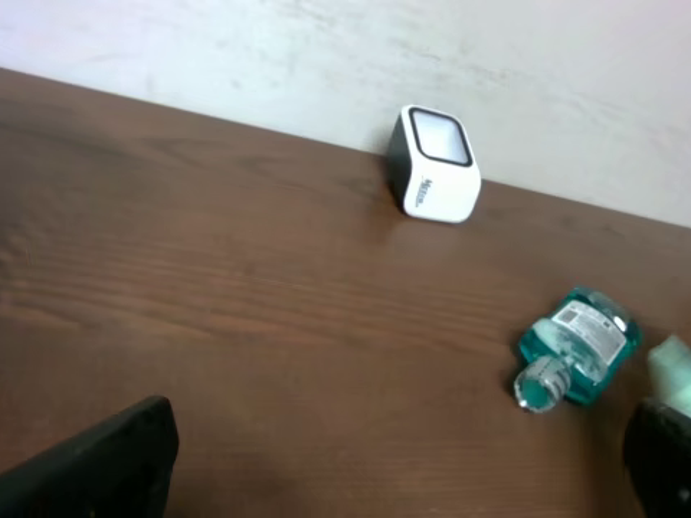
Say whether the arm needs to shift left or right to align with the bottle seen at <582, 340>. Right, judging by the image.
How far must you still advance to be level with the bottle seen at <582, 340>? 0.231 meters along the approach axis.
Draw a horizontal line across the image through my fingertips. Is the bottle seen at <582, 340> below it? No.
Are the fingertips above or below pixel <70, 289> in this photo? The fingertips appear below pixel <70, 289> in the photo.
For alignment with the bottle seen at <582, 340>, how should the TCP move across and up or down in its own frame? Shift 0.145 meters to the right and 0.146 meters down.
